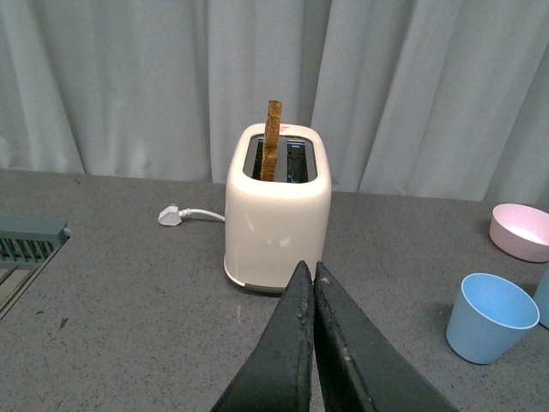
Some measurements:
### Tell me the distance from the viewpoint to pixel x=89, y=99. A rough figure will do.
around 64 cm

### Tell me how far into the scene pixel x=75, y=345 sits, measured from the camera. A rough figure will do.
around 39 cm

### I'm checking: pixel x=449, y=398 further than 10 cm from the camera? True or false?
true

